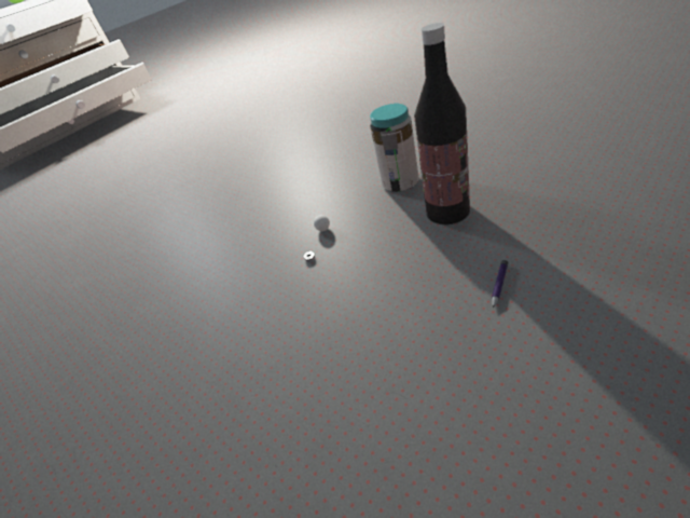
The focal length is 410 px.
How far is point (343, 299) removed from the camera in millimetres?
630

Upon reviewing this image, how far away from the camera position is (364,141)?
1.006 m

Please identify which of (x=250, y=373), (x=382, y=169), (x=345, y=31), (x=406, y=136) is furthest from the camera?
(x=345, y=31)

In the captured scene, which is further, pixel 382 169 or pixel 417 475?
pixel 382 169

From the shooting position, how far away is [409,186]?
2.621 ft

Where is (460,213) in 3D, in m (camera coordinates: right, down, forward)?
(0.196, -0.077, 0.690)

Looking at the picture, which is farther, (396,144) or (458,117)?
(396,144)

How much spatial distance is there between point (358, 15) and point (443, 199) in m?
1.772

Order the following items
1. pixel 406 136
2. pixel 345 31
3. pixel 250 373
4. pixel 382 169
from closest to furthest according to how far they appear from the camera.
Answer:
pixel 250 373 → pixel 406 136 → pixel 382 169 → pixel 345 31

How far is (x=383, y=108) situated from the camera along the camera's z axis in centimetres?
75.1

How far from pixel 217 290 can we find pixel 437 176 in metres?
0.420

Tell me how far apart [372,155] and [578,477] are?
73.0 cm

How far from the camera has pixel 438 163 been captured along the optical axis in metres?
0.627

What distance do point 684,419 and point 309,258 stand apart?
52.5cm

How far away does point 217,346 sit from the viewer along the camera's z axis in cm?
61.9

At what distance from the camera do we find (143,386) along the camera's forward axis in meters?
0.595

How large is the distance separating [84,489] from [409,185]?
0.682 m

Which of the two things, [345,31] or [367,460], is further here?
[345,31]

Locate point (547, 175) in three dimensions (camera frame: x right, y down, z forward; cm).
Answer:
(36.6, -15.1, 74.0)

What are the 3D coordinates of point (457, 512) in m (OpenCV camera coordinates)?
(0.107, 0.241, 0.390)

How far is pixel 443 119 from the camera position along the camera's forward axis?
22.83 inches

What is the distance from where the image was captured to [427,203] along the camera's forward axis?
0.701 metres

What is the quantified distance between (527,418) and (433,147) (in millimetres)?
384
